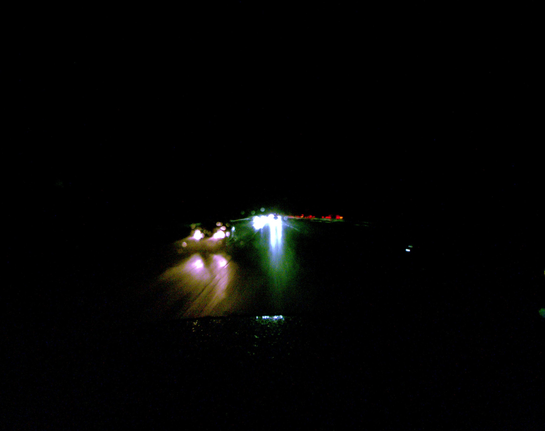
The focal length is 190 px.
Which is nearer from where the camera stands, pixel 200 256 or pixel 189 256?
pixel 189 256

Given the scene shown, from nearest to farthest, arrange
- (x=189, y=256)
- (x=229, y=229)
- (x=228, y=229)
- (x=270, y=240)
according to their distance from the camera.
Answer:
(x=189, y=256) → (x=229, y=229) → (x=228, y=229) → (x=270, y=240)

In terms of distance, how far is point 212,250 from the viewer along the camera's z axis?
380 inches

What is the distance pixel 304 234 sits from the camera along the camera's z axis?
16.1 m

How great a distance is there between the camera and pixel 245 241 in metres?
13.0

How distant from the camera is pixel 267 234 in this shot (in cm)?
1756

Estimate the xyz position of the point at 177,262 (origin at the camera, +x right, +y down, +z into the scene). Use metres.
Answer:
(-3.70, 1.74, 7.40)

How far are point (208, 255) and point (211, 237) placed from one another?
91 centimetres

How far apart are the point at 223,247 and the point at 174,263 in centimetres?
288

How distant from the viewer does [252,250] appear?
9413mm

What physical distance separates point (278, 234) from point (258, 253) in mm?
8436

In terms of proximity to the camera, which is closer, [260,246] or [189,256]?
[189,256]

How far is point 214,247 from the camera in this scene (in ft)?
32.2

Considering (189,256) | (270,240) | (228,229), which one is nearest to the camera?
(189,256)

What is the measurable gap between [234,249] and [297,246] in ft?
11.0

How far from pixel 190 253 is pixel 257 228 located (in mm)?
15954

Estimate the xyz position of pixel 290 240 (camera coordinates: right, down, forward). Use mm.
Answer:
(1181, 1524, 13108)

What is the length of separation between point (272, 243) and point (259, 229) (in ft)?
40.6

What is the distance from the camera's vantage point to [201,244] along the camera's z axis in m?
9.72

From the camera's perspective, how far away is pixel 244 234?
17389 mm

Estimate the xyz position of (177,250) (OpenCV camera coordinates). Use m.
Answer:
(-5.23, 1.79, 10.37)

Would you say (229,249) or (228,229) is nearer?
(229,249)

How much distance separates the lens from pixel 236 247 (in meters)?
10.5
